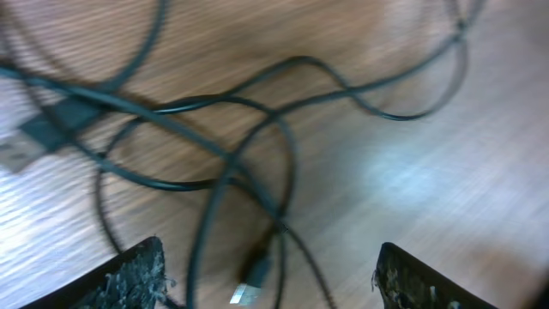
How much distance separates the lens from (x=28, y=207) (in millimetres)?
118

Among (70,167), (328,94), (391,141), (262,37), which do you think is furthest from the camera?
(391,141)

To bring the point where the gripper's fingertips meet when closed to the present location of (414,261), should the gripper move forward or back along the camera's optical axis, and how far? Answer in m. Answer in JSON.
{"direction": "back", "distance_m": 0.019}

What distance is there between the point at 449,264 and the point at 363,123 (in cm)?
17.0

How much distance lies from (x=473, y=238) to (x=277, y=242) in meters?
0.217

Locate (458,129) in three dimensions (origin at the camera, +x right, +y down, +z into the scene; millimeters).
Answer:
(161, -23, 242)

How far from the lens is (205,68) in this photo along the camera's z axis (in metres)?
0.144

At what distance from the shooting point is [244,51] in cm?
15.3

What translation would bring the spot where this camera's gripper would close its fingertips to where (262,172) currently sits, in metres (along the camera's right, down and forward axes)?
(-0.006, -0.024, 0.069)

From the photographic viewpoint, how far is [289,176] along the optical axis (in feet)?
0.565

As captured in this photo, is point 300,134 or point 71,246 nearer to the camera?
point 71,246

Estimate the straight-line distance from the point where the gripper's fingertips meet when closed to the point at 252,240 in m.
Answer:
0.073

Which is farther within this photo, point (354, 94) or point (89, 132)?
point (354, 94)

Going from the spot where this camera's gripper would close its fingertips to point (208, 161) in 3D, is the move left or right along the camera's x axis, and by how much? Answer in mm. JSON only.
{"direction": "left", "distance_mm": 35}

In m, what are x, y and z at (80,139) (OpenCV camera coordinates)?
(-0.088, -0.007, 0.124)

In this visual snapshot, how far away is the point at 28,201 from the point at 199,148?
7.6 centimetres

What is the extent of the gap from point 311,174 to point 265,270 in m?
0.065

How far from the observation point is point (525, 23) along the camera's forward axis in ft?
0.890

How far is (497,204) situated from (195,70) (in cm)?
31.7

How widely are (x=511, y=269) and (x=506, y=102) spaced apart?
0.610 feet

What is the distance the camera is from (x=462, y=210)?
10.08 inches

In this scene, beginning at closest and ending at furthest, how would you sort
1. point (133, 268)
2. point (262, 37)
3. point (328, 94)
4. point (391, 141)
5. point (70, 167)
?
point (133, 268) → point (70, 167) → point (262, 37) → point (328, 94) → point (391, 141)

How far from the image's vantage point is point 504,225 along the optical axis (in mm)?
292

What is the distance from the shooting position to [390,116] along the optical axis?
204 mm

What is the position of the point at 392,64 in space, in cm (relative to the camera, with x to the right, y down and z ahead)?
(8.5, -6.6, 20.1)

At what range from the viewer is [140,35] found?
5.13 inches

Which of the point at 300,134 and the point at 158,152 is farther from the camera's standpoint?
the point at 300,134
